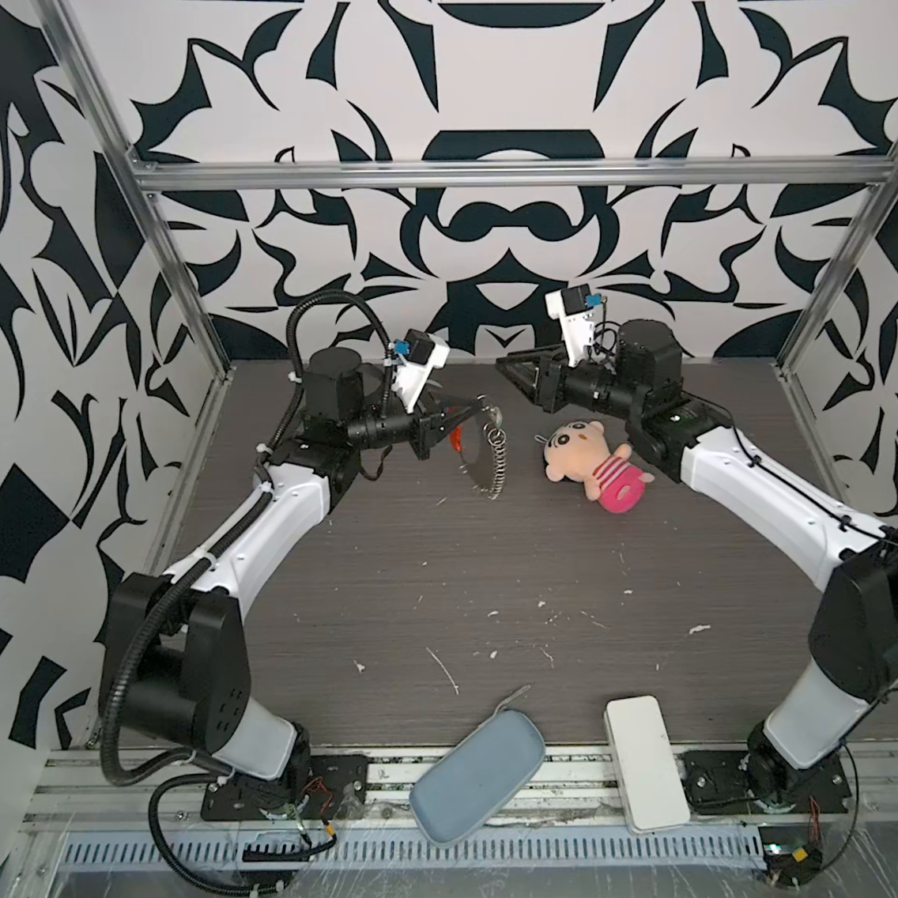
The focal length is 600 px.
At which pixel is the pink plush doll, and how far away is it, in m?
(577, 450), 1.004 m
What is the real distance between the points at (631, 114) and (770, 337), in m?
0.58
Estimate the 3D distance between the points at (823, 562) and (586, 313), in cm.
35.7
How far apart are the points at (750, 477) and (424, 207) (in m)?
0.72
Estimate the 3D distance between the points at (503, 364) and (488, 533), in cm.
34.1
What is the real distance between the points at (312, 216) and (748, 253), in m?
0.79
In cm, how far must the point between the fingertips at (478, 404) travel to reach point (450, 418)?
4.1
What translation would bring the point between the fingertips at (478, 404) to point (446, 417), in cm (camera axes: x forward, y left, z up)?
-0.5, 4.2, -1.8
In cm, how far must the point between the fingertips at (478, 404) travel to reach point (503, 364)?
6.1
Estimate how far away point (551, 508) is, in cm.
100.8
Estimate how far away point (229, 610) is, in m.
0.44
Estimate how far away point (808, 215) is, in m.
1.05
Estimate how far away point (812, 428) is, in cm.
120.8
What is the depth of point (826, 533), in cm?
49.6
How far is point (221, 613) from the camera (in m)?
0.43
